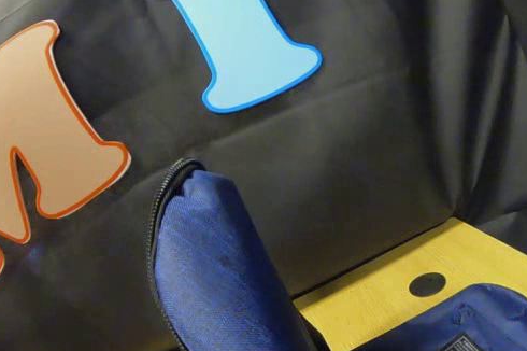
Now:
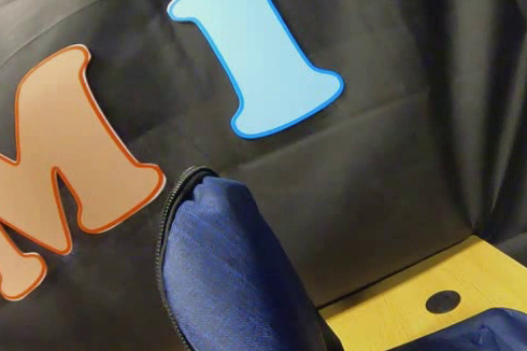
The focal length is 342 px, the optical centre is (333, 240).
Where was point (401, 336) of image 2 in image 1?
[385, 322]
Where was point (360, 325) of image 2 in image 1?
[341, 313]
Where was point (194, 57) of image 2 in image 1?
[166, 31]
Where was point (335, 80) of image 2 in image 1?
[312, 54]
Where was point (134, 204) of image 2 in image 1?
[97, 185]
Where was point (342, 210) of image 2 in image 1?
[319, 190]
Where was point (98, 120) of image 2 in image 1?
[63, 97]
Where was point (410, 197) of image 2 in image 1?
[388, 177]
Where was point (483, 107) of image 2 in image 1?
[462, 86]
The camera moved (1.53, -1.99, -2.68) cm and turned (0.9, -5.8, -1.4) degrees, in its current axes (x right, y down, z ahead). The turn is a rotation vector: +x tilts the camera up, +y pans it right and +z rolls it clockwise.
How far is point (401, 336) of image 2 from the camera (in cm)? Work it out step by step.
Match in image 1: (385, 322)
Lens distortion: too large to triangulate
Depth ≈ 46.3 cm
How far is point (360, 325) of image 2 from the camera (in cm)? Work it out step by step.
Match in image 1: (341, 313)
Lens distortion: too large to triangulate
Depth ≈ 51.9 cm
